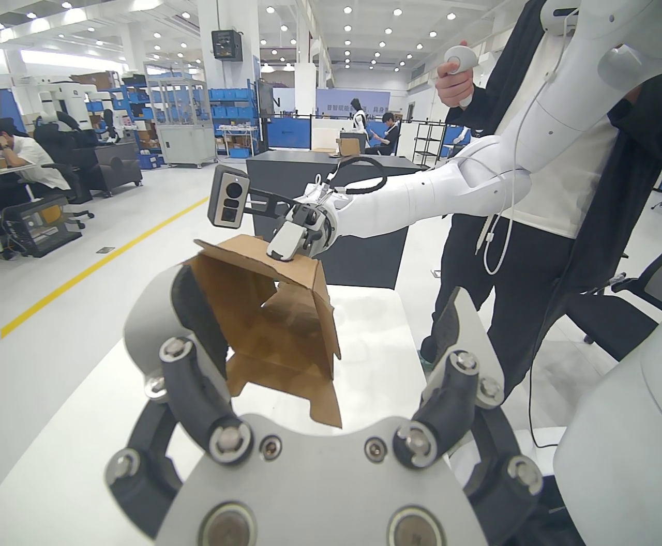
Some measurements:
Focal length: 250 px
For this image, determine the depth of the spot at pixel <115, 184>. 342.1 cm
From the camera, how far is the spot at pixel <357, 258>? 120.7 cm
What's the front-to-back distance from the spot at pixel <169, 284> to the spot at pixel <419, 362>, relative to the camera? 36.9 cm
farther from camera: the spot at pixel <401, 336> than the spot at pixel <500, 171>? yes
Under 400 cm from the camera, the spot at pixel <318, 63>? no
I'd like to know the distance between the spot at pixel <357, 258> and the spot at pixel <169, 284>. 114.3 cm
